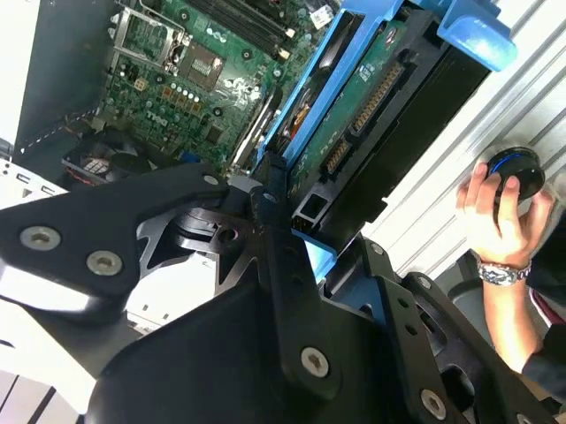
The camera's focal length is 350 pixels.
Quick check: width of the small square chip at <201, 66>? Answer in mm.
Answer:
41
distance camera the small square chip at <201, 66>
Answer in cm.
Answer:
39.1
